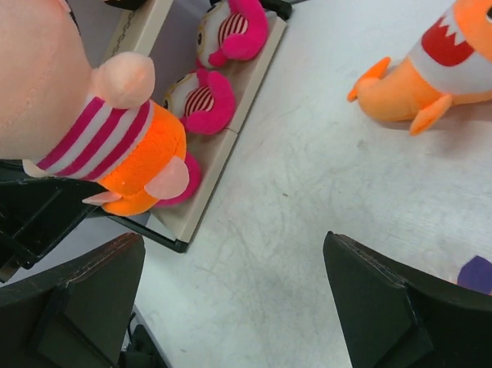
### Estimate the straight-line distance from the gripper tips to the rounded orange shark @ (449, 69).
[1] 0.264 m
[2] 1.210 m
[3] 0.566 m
[1]

